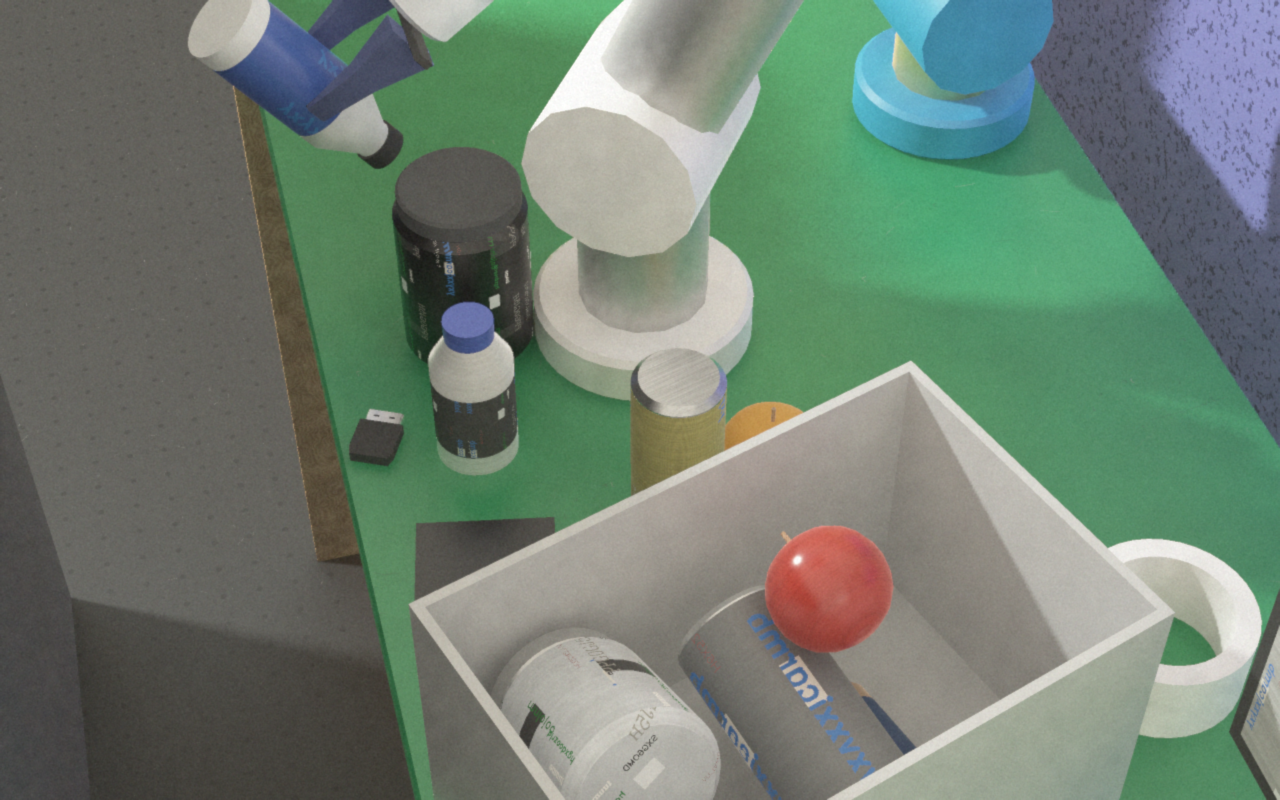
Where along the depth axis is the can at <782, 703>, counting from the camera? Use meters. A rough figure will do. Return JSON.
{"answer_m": 1.0}

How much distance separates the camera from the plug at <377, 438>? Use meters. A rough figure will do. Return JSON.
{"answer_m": 1.3}

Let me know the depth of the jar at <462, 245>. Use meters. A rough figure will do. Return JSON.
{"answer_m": 1.2}

